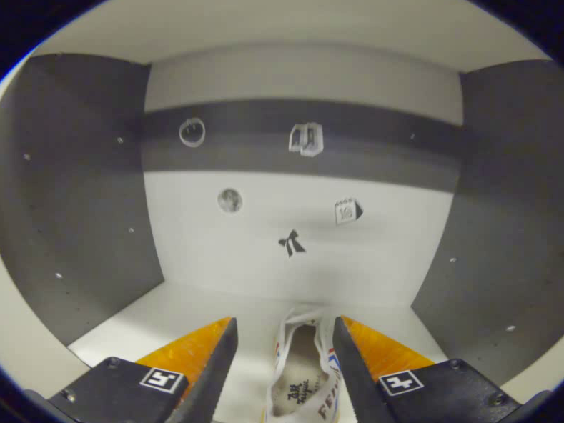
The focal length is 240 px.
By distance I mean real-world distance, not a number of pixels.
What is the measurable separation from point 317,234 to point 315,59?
11.40 inches

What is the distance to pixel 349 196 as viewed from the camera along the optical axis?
1.010 ft

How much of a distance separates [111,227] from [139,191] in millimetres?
90

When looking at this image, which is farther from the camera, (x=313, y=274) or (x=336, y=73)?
(x=313, y=274)

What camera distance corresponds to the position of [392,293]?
348 millimetres

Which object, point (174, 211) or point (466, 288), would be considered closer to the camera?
point (466, 288)

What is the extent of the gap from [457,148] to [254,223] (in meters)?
0.33

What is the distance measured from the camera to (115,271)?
0.896 ft

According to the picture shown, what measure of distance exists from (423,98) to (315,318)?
34.7cm

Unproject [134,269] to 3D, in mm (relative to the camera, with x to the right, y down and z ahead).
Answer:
(-249, 103, 319)

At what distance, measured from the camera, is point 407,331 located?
0.923ft

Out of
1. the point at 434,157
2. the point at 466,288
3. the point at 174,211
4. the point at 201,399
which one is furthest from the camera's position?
the point at 174,211

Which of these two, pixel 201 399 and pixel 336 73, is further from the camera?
pixel 336 73

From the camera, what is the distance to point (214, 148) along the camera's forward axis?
12.33 inches

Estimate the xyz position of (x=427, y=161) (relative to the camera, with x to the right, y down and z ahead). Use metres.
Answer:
(0.202, -0.084, 0.272)

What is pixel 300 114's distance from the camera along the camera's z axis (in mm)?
282

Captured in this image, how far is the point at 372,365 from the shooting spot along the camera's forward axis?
7.4cm

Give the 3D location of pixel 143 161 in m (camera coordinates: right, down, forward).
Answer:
(-0.230, -0.101, 0.330)

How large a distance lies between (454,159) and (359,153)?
0.15 meters

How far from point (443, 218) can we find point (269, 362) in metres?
0.34

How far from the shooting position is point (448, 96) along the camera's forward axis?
23.1 centimetres

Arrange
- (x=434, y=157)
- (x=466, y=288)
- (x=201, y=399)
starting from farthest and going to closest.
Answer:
1. (x=434, y=157)
2. (x=466, y=288)
3. (x=201, y=399)

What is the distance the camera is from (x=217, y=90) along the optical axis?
0.28 meters
